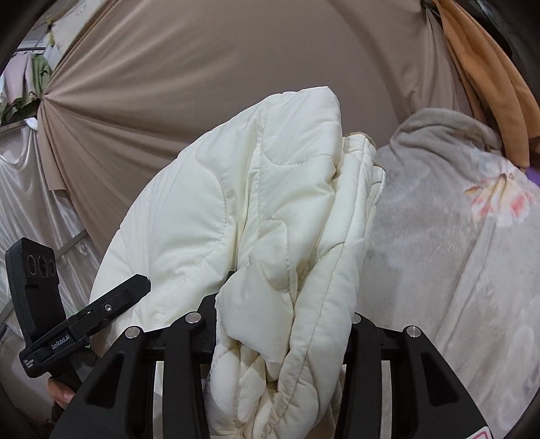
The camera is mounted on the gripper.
(1) Measure how far pixel (424, 297) and pixel (386, 144) are from each other. (Unit: cm) Tell me briefly.
Solution: It's about 49.9 cm.
(2) I'd like the distance from the camera to pixel (443, 237). (Unit: cm) Tell me briefly.
Solution: Approximately 26.4 cm.
(3) Of pixel (424, 297) and pixel (355, 67), which lies nearer to the camera? Tell me briefly.
Solution: Pixel (424, 297) is closer to the camera.
(4) Is it pixel (252, 356) or pixel (386, 144) that's closer to the camera? Tell me briefly.
Solution: Closer: pixel (252, 356)
(5) How far is pixel (261, 81) from where the picture was taken? (Unit: cm) Tell me briefly.
Solution: About 44.7 cm from the camera.
(6) Not the pixel distance, the real one: how far is pixel (369, 65) from pixel (355, 67)? (Unit: cm) Tell me briefly.
Solution: Just about 4.5 cm.
